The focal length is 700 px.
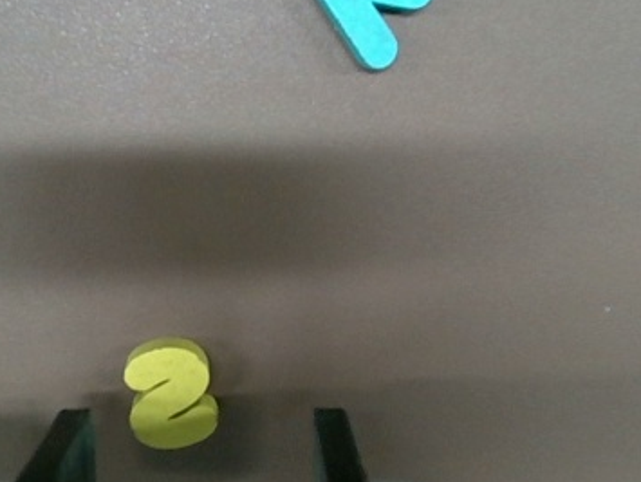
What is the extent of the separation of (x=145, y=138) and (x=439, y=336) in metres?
0.086

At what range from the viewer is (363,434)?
17.9cm

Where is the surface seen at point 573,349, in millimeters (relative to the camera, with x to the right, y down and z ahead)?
(63, 27, 186)

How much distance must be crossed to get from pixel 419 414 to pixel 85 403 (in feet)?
0.267

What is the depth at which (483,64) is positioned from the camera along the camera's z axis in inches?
6.53

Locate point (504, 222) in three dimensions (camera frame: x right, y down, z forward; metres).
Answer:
(0.044, -0.005, 0.175)

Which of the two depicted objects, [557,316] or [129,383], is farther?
[557,316]

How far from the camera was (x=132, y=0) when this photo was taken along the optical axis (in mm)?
146

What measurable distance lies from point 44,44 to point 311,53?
0.059 m

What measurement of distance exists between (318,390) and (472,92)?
0.263 ft

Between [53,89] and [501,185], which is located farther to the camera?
[501,185]

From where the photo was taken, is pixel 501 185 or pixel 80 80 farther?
pixel 501 185

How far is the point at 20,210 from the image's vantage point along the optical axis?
15.1cm

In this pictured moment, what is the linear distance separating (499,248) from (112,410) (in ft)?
0.330

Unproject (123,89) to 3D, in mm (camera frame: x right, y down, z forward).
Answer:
(-44, -34, 150)

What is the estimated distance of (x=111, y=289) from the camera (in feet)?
0.520

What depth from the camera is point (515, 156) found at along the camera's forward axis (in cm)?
17.2

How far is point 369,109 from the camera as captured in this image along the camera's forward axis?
0.162 metres

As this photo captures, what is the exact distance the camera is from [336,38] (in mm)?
157

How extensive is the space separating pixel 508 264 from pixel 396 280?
28 millimetres

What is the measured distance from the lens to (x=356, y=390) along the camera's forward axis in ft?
0.577
